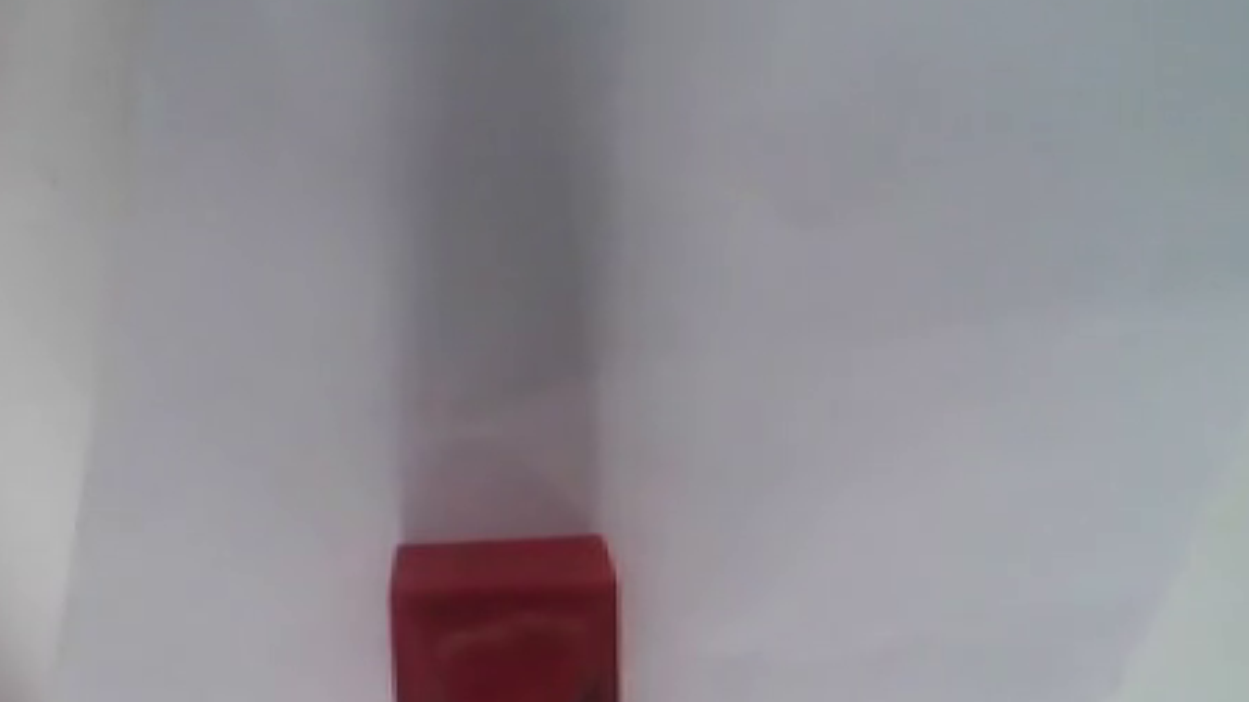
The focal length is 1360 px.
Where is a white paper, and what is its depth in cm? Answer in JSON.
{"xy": [839, 240], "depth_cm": 13.2}
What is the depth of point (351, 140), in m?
0.140
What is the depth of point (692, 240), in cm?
13.5
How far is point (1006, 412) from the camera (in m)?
0.134
